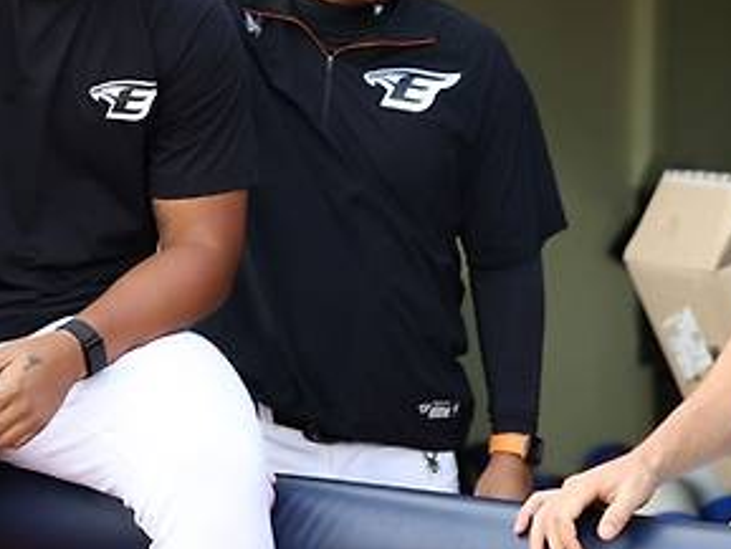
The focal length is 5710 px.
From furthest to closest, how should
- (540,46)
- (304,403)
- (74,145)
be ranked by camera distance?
(540,46)
(304,403)
(74,145)

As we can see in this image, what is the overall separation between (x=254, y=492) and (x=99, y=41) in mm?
686

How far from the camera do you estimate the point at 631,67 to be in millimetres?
14318

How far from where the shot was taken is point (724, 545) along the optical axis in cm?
592

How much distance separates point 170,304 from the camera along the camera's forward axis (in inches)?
262

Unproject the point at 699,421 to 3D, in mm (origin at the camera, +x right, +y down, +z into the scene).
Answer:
(381, 167, 6506)

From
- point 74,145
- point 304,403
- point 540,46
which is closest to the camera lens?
point 74,145

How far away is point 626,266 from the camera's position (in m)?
12.9

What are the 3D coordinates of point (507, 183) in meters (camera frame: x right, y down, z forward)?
(0.20, -0.13, 8.13)

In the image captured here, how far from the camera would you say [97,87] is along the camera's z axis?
22.0 ft

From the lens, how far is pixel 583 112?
1387cm

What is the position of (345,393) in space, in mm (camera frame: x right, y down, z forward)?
(-28, 166, 7960)

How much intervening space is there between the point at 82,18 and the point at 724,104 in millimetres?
8372

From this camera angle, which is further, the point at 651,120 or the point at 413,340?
the point at 651,120

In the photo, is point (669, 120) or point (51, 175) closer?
point (51, 175)

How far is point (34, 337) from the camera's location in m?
6.45

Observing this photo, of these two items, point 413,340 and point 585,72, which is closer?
point 413,340

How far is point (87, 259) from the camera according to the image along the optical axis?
6.82 metres

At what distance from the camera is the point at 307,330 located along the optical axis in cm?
794

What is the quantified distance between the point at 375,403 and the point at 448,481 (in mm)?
310

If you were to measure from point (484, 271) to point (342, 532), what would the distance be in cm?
184

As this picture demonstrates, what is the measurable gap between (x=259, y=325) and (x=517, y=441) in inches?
17.6

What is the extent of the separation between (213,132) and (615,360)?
7.28 m
